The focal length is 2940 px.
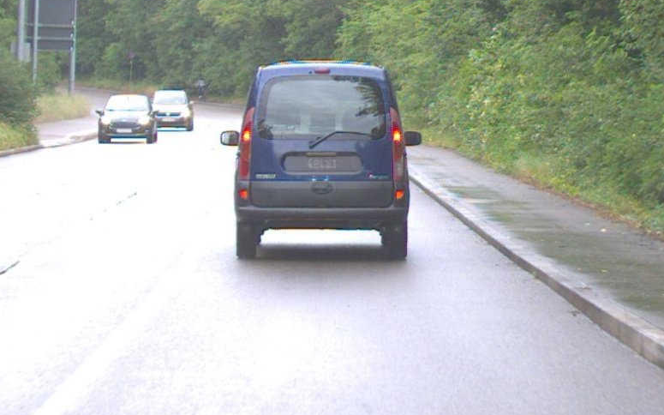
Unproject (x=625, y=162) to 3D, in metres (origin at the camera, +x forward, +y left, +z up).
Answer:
(41.15, -4.11, 0.62)

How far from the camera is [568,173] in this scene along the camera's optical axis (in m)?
48.4

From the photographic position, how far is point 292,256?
2747 cm

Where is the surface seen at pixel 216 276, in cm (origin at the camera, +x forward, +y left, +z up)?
(2457, 97, -57)

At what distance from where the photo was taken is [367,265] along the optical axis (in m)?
26.2

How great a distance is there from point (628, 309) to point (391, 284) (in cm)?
474

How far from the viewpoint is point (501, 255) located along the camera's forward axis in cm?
2759

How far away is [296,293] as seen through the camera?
22.4 meters

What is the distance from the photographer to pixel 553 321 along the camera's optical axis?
19.7 m

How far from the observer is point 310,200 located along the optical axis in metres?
26.3

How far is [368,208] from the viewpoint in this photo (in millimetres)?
26305

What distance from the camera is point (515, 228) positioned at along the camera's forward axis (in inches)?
1232

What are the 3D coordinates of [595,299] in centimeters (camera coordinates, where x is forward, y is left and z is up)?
(2138, -192, -67)

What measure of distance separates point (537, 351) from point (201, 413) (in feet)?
12.8
